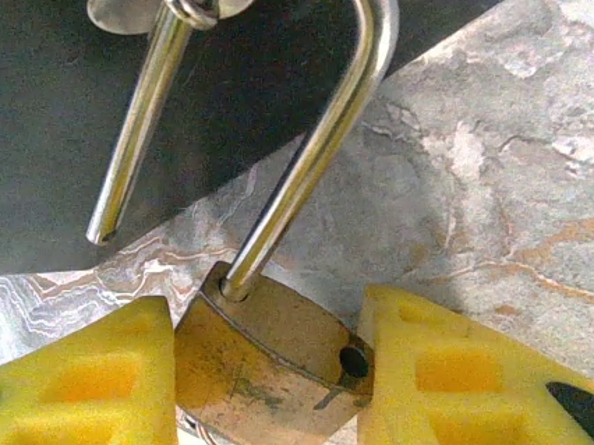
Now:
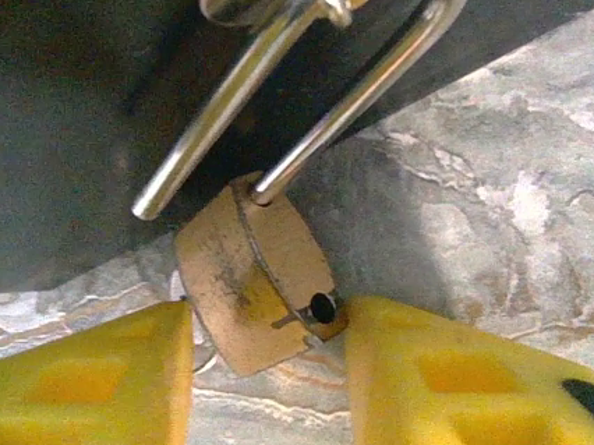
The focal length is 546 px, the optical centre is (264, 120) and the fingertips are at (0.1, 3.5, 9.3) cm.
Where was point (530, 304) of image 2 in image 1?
[465, 245]
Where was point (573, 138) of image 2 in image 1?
[506, 86]
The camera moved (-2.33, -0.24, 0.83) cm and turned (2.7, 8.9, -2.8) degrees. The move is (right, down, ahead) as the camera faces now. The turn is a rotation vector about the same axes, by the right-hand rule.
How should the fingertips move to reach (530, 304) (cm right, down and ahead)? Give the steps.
Same point in image 1: (465, 245)
Lens distortion: small
Without the rotation = (465, 245) rotated by (-2.7, -8.9, 2.8) degrees = (368, 274)
Shift in x = 368 - 530 = -162 px
Pixels from centre = 368 - 264 = 104 px
Depth = (focal length * move right - pixels from centre * move ahead) / shift = (546 * (-2.33) - 104 * 0.83) / (-162) = (-1272.18 - 86.32) / (-162) = -1358.5 / (-162) = 8.4 cm
Right of the camera = (x - centre x) * depth / focal length = (530 - 264) * 8.4 / 546 = 4.1 cm
Down from the camera = (y - centre y) * depth / focal length = (304 - 120) * 8.4 / 546 = 2.8 cm
From the fingertips = (right, down, depth) - fingertips = (4.1, 2.8, 8.4) - (0.1, 3.5, 9.3) = (4.0, -0.7, -0.9) cm
Between the fingers? maybe
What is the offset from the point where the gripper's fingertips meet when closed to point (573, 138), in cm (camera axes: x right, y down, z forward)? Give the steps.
Same point in image 1: (506, 86)
Lens distortion: small
Without the rotation = (506, 86) rotated by (-2.7, -8.9, 2.8) degrees = (411, 122)
Shift in x = 411 - 573 = -162 px
Pixels from centre = 411 - 264 = 147 px
Depth = (focal length * move right - pixels from centre * move ahead) / shift = (546 * (-2.33) - 147 * 0.83) / (-162) = (-1272.18 - 122.01) / (-162) = -1394.19 / (-162) = 8.6 cm
Right of the camera = (x - centre x) * depth / focal length = (573 - 264) * 8.6 / 546 = 4.9 cm
Down from the camera = (y - centre y) * depth / focal length = (138 - 120) * 8.6 / 546 = 0.3 cm
From the fingertips = (right, down, depth) - fingertips = (4.9, 0.3, 8.6) - (0.1, 3.5, 9.3) = (4.8, -3.2, -0.7) cm
Between the fingers? no
